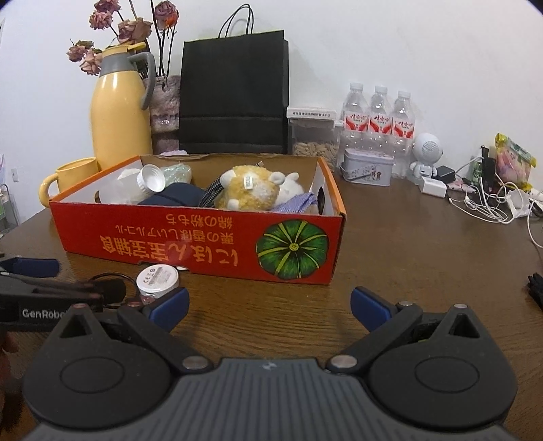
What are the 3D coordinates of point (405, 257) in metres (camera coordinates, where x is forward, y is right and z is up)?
(0.266, 0.158, -0.036)

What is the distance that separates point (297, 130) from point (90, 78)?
0.78 metres

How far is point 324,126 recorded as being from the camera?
0.48m

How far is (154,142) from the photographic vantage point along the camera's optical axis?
0.57m

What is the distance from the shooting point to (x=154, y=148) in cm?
57.5

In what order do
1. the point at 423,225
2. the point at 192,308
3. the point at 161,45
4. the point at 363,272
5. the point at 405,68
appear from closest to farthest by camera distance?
the point at 192,308, the point at 363,272, the point at 423,225, the point at 161,45, the point at 405,68

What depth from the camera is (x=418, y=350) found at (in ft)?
0.18

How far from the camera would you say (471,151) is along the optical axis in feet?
1.75

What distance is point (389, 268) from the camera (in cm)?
24.7

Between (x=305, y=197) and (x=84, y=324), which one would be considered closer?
(x=84, y=324)

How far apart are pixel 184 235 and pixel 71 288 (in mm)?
114

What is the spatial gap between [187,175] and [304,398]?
1.269 feet

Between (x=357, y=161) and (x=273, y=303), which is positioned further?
(x=357, y=161)

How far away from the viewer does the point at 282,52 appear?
17.01 inches

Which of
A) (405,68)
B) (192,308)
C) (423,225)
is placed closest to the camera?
(192,308)

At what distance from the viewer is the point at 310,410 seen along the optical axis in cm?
4.0

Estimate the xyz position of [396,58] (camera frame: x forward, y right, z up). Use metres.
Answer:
(0.479, 0.319, 0.429)

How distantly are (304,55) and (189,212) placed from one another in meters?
0.55

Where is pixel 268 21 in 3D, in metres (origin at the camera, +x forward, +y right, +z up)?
(0.494, -0.005, 0.528)

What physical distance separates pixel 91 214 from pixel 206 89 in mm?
426

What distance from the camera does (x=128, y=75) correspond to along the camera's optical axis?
0.39 metres

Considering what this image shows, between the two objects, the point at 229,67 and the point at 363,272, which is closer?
the point at 363,272

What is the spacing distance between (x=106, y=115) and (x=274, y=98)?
0.35 meters
